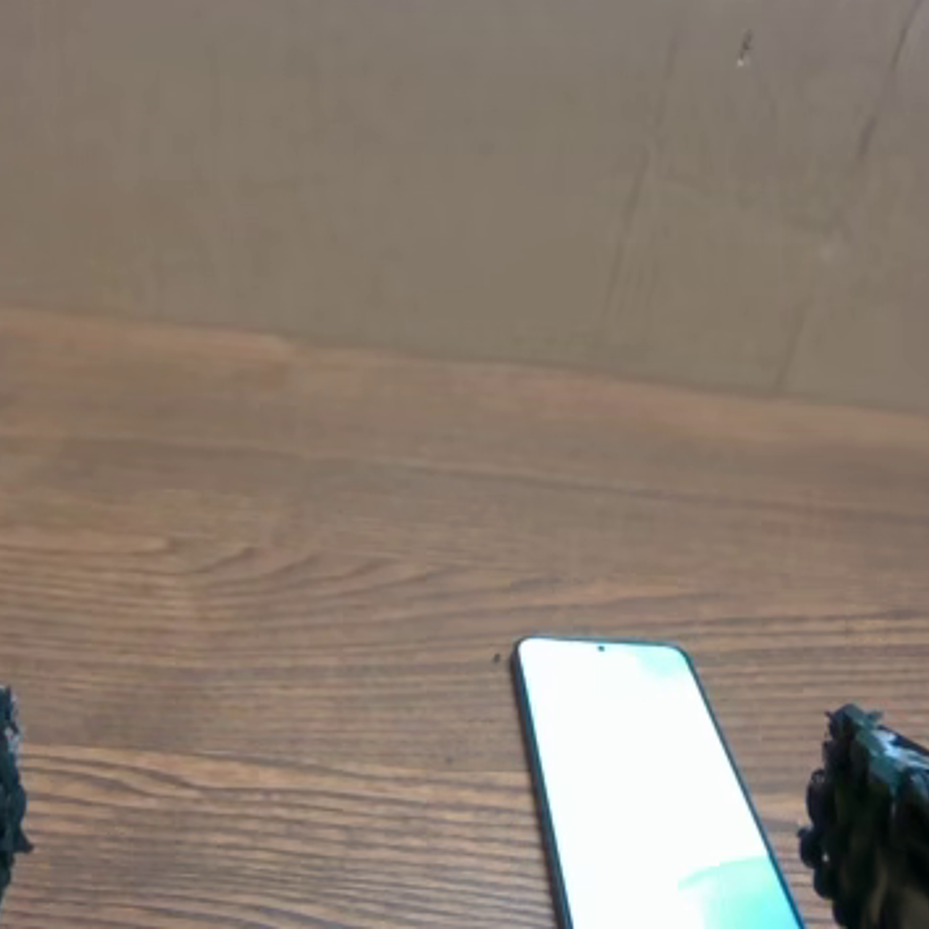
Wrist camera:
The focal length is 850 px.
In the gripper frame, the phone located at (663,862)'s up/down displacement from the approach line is 16.6 cm down.
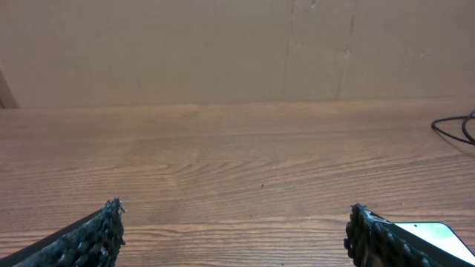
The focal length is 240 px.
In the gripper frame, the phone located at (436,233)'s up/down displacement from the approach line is 15.0 cm down.
